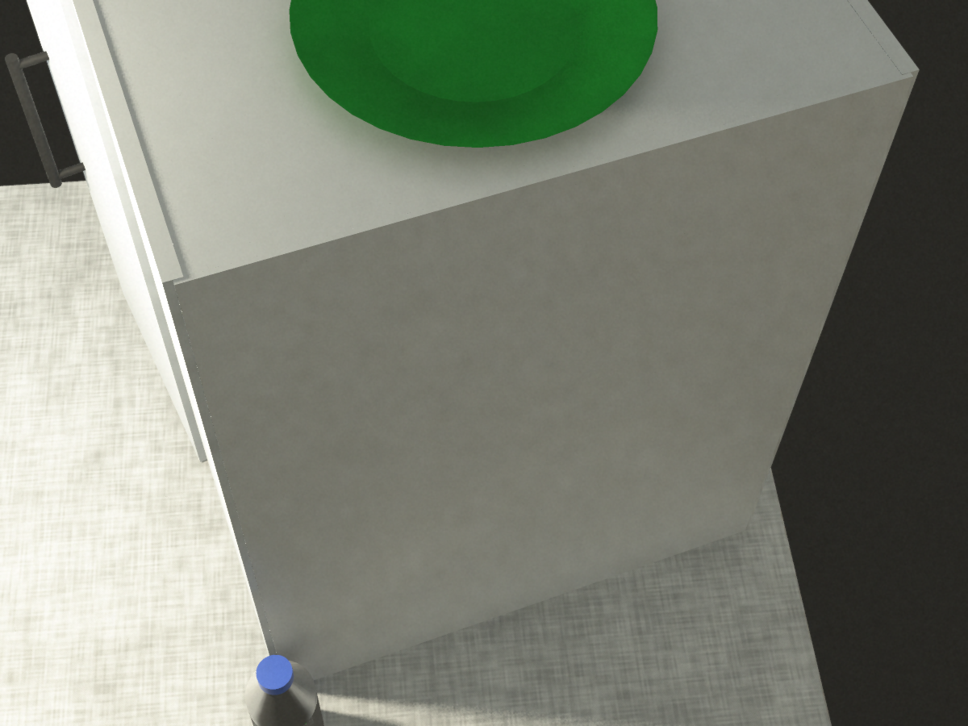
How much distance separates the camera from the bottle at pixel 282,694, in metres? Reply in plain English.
Maybe 1.20 m.
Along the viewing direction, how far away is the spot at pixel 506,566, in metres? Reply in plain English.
It's 1.30 m away.
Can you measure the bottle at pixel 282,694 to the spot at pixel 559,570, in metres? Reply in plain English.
~0.30 m
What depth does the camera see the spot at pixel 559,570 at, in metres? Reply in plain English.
Its depth is about 1.36 m.
